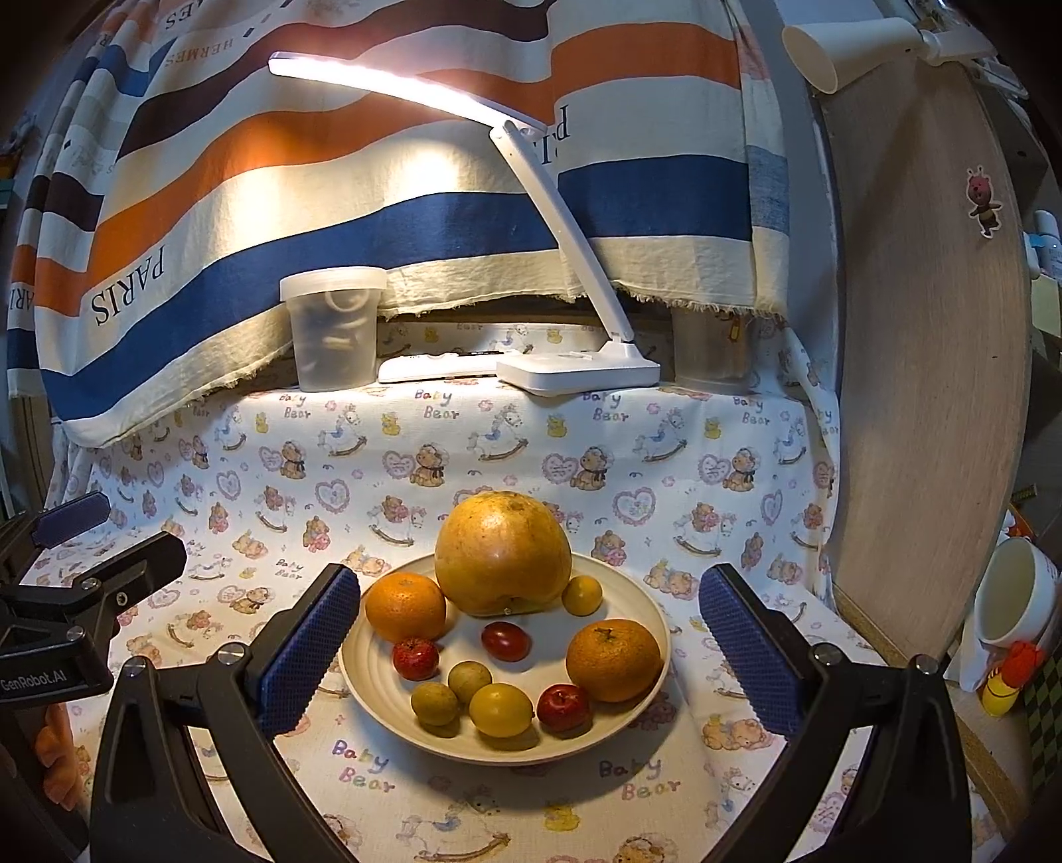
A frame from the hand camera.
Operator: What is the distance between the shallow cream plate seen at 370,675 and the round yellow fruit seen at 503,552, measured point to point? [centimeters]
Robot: 10.7 cm.
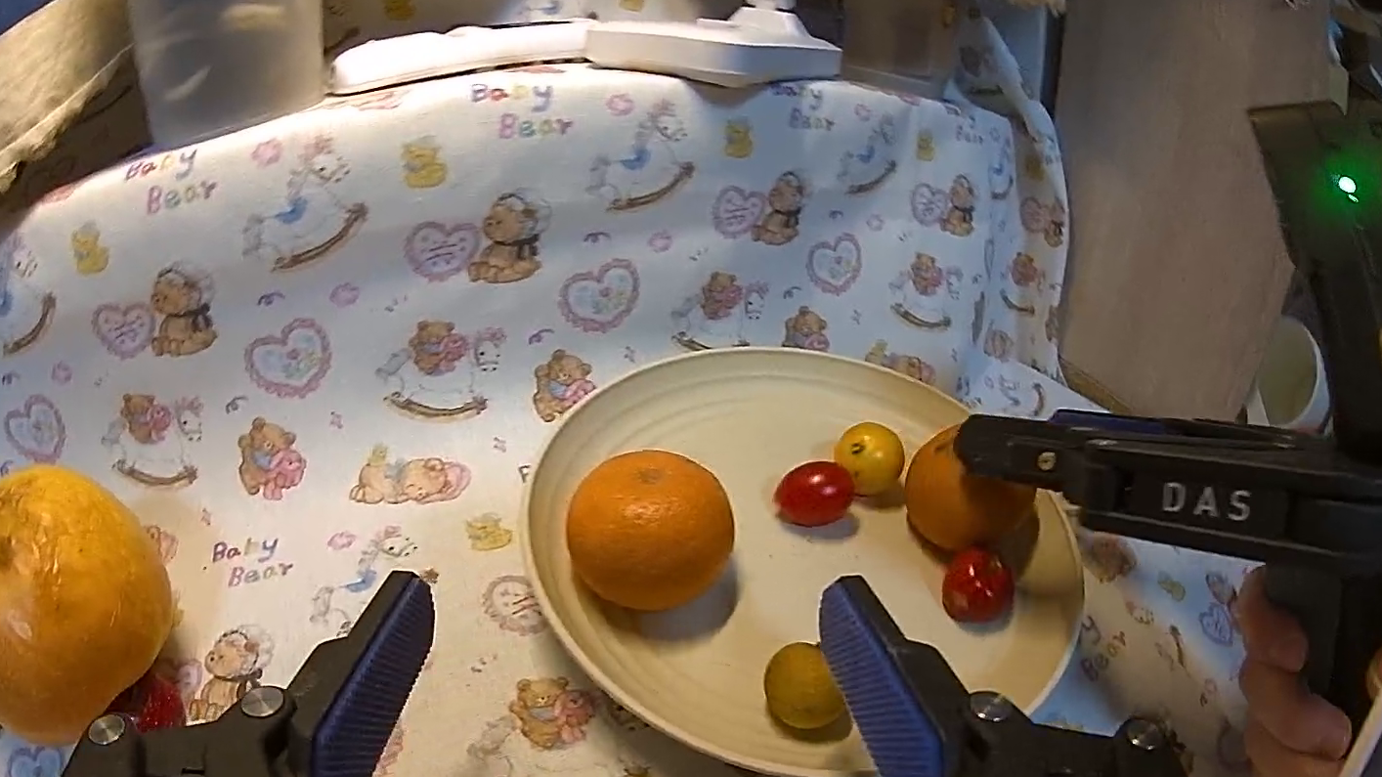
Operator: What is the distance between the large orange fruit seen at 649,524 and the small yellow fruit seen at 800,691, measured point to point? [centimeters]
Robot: 6.0 cm.
